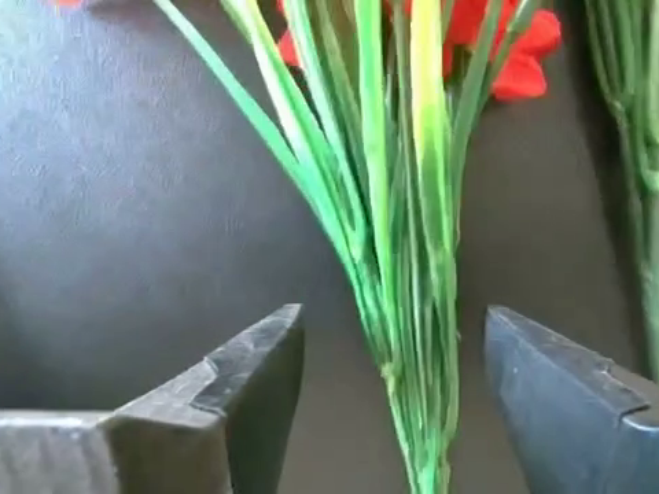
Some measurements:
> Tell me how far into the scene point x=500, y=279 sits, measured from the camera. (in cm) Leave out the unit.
10.9
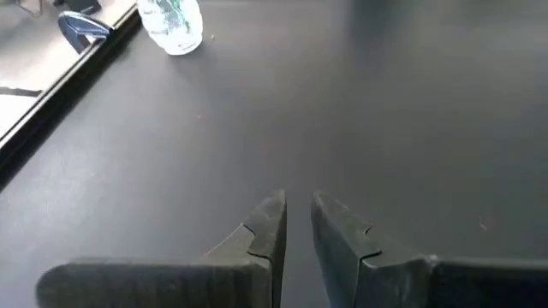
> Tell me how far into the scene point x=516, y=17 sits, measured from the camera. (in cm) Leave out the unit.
31.2
